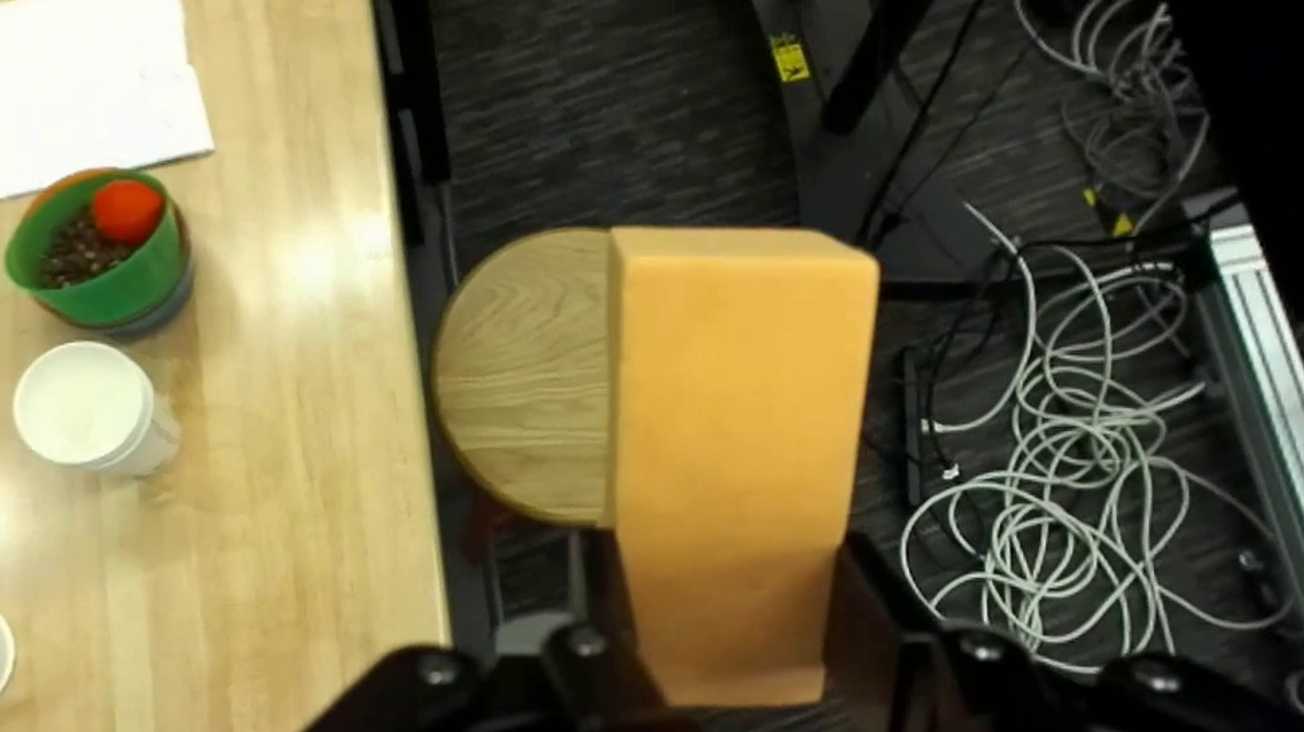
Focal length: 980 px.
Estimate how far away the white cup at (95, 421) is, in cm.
64.3
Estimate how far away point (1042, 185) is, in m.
1.891
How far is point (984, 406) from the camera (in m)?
1.780
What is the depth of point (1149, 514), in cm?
171.5
